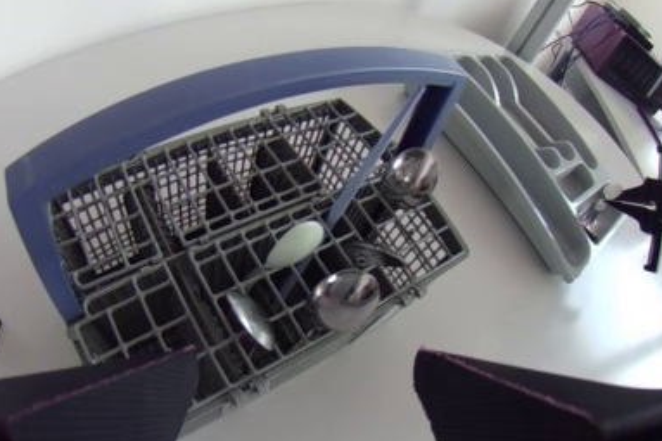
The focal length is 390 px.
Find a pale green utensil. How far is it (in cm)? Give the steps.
Pixel: (294, 244)
Opposite edges: (271, 270), (320, 221)
Size in the image = √((320 − 271)² + (270 − 221)²) = 69 px
True size ≈ 3.0 cm
Depth = focal length × true size / size in the image = 390 × 3.0 / 69 = 17.0 cm
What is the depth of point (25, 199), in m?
0.094
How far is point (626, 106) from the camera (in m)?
0.879
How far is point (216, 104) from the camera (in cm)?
10.9
